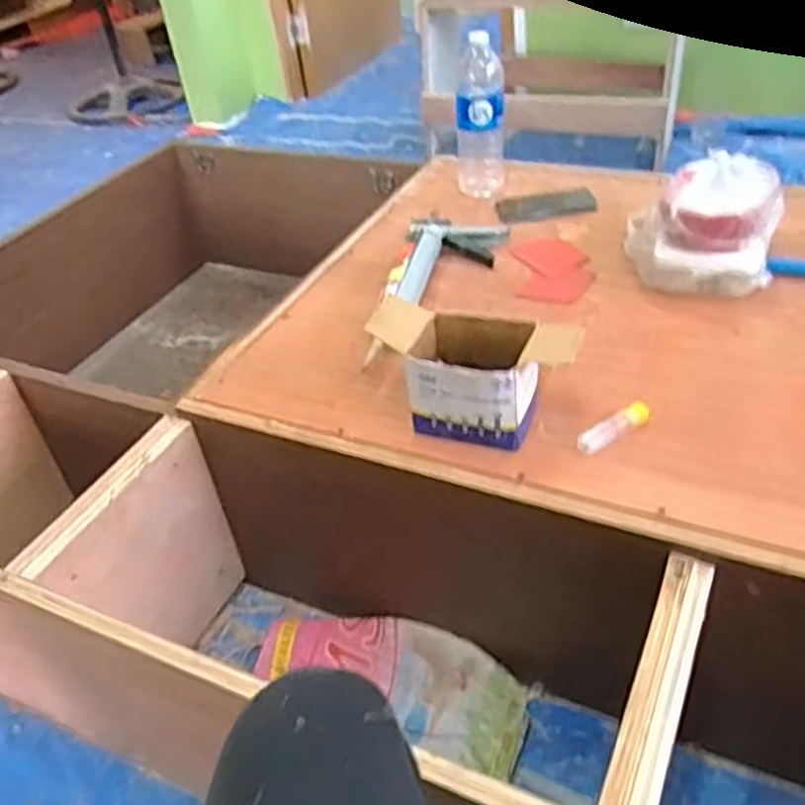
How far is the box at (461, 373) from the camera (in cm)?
85.2
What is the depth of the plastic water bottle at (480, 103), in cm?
126.5
